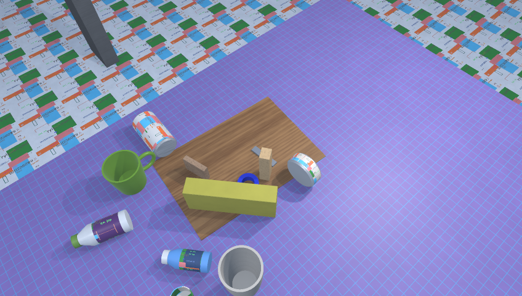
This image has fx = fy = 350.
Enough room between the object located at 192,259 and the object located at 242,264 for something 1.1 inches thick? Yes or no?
yes
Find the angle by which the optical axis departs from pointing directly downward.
33 deg
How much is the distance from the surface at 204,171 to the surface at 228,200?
4.4 inches
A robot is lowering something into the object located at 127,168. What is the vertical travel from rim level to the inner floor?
3.0 inches
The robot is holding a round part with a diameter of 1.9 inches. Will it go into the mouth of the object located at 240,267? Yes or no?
yes
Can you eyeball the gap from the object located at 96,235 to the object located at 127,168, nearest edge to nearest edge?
1.9 inches
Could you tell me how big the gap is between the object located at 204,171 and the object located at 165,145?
2.4 inches
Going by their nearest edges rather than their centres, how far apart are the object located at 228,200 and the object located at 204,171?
1.5 inches
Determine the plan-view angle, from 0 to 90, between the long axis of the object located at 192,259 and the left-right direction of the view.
7 deg
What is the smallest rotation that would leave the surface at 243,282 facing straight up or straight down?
0 deg
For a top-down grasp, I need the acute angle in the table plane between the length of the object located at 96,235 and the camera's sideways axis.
25 deg
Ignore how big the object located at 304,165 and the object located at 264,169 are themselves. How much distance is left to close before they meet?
1.5 inches
